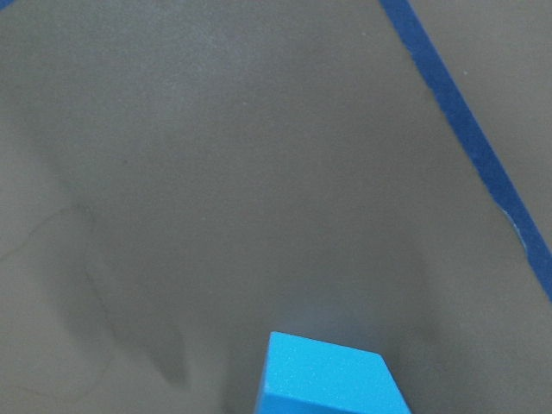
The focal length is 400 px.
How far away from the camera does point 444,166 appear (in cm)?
17.4

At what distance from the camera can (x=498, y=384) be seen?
0.180m

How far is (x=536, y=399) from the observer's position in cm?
17.9

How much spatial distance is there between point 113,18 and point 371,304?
0.169m

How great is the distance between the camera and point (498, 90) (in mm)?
171

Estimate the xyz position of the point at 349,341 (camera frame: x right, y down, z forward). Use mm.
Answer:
(33, 62, 181)

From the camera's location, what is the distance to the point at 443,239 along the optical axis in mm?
176

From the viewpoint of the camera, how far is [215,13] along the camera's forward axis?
171mm

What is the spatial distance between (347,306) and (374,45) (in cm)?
11.5

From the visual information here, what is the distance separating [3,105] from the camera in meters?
0.176

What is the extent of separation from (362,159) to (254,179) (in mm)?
49

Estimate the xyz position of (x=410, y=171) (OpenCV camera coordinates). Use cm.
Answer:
(5.9, -1.5, 17.4)

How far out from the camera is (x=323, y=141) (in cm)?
17.4

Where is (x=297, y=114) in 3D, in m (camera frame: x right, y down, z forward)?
(0.009, -0.040, 0.174)

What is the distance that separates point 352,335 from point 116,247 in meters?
0.114

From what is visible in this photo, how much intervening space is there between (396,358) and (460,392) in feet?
0.109

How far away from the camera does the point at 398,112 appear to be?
17.2 cm

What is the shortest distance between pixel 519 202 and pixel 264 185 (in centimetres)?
11.2
